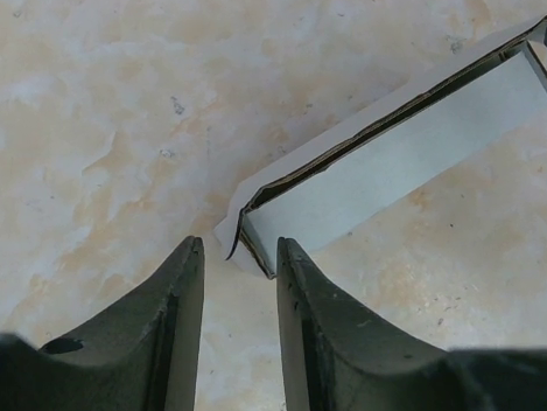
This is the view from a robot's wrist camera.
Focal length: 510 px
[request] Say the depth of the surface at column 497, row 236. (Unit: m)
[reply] 0.264m
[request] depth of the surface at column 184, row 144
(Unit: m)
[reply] 0.251m
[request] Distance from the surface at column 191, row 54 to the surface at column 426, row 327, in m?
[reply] 0.181m
